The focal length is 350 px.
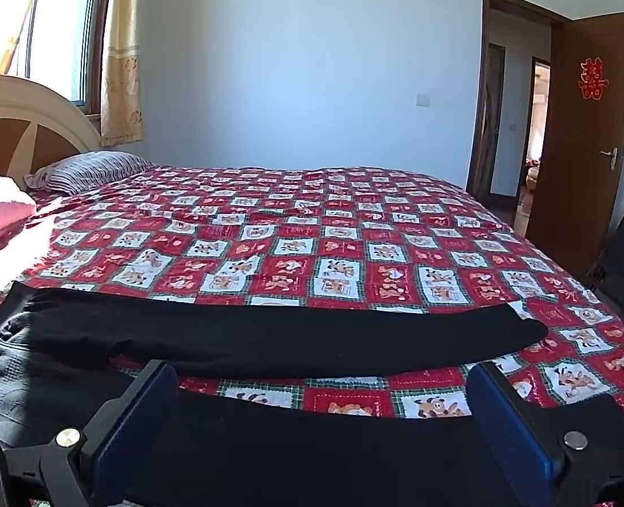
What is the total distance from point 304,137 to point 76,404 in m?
2.138

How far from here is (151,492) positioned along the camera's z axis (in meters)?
0.225

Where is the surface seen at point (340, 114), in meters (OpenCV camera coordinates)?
(0.184, -0.899, 2.153)

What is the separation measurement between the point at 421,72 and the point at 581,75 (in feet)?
4.174

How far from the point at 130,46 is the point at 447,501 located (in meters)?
2.146

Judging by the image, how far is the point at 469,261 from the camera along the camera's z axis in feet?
2.158

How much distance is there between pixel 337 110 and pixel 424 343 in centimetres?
202.1

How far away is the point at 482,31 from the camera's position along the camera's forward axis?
1902 millimetres

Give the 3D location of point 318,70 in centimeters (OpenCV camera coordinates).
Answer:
(4.0, -116.4, 204.2)

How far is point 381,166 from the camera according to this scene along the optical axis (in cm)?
228.2

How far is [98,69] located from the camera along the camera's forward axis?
149.7cm

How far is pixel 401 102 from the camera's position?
6.973 ft

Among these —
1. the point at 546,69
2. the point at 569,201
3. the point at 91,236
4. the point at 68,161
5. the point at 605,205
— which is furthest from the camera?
the point at 546,69

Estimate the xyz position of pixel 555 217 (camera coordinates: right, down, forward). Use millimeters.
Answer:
(1872, -289, 2251)

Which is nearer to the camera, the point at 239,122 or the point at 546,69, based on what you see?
the point at 239,122

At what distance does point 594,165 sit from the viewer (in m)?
1.772

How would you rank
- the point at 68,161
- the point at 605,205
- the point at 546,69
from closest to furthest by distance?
the point at 68,161 < the point at 605,205 < the point at 546,69

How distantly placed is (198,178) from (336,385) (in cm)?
116.6

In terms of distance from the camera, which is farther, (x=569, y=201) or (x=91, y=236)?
(x=569, y=201)

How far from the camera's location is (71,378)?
1.001 feet

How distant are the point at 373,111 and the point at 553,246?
5.592 feet

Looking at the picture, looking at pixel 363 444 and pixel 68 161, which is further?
pixel 68 161

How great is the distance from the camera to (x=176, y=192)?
1.112 meters
